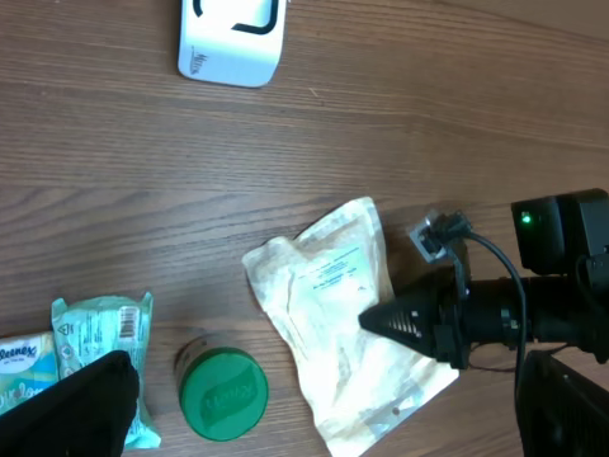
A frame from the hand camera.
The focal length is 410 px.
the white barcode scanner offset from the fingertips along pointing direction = 31.8 centimetres.
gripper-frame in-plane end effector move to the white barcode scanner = Left 6.9 centimetres and up 5.8 centimetres.
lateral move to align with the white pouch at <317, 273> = Right 0.7 centimetres.
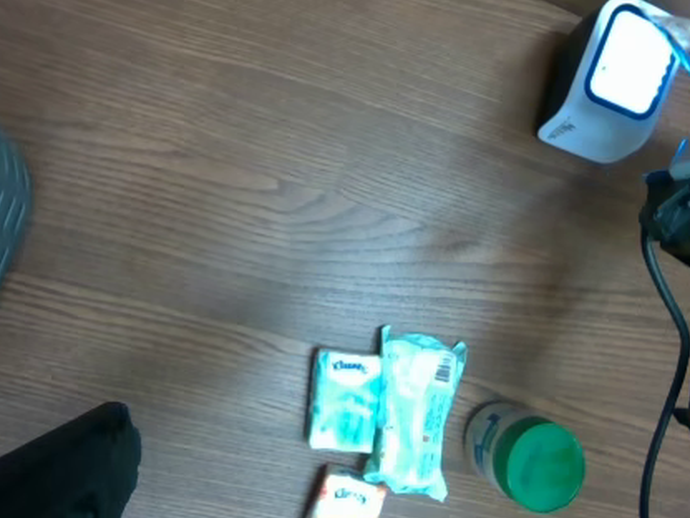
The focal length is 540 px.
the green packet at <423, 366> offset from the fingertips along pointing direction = 28.3 centimetres.
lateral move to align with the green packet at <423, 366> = Right 2.1 centimetres.
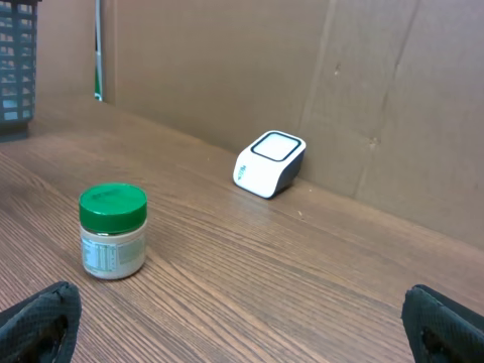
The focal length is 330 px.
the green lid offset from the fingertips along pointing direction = 21.8 centimetres.
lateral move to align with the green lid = Left 13.8 centimetres.
